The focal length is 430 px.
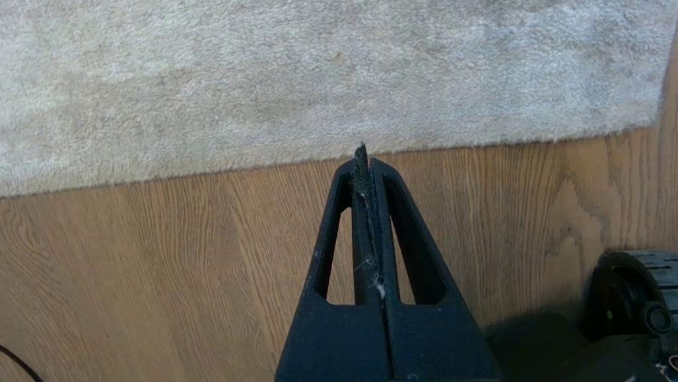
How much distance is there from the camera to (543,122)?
1.469ft

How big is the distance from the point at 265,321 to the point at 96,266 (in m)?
0.235

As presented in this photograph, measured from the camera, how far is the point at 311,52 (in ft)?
1.438

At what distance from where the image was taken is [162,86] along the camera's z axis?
0.453m

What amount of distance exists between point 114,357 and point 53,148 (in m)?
0.327

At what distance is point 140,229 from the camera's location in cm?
53.2

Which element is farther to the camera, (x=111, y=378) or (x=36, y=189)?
(x=111, y=378)

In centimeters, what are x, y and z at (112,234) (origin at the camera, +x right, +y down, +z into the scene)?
(-28.7, 5.6, 53.5)

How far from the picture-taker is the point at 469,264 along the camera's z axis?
54.8 centimetres

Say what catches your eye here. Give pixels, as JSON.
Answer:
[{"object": "thin dark cable", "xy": [14, 357]}]

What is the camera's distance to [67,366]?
631 mm

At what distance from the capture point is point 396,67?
1.454ft

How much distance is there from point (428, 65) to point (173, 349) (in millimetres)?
515

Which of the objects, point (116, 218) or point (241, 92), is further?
point (116, 218)

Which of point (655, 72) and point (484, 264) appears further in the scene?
point (484, 264)

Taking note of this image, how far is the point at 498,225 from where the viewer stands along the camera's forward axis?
52.5 cm

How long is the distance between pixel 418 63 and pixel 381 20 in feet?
0.185

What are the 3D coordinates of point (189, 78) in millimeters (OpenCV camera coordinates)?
(-157, -118, 449)
